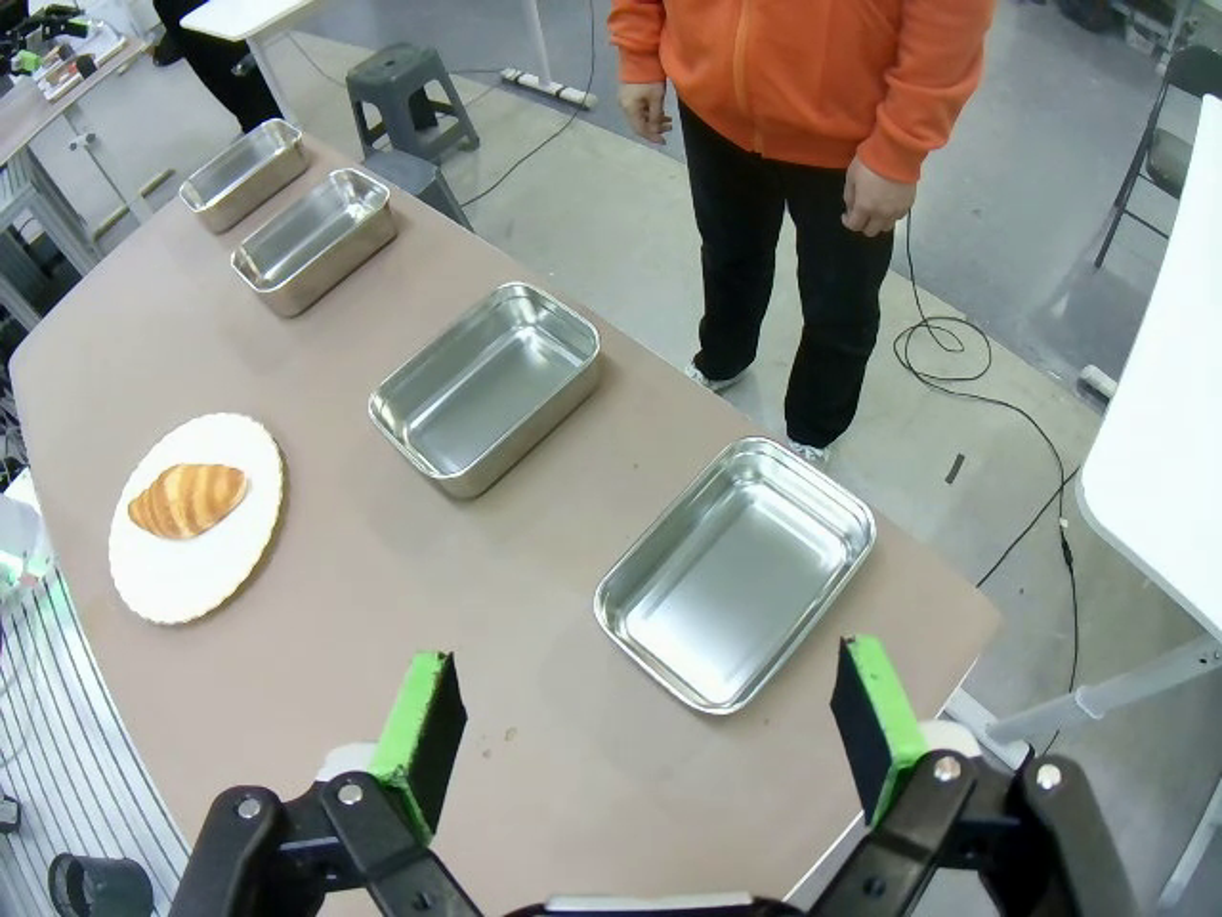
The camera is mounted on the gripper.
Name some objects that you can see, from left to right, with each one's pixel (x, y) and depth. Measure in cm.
1. white plate: [161, 581], 54.9 cm
2. croissant: [186, 501], 55.8 cm
3. shallow metal tray: [272, 155], 86.4 cm
4. shallow metal tray: [312, 245], 74.6 cm
5. gray plastic stool: [394, 79], 184.4 cm
6. gray plastic stool: [422, 180], 149.3 cm
7. shallow metal tray: [464, 409], 60.7 cm
8. white table: [573, 770], 45.0 cm
9. shallow metal tray: [743, 566], 51.0 cm
10. white table: [1150, 482], 49.1 cm

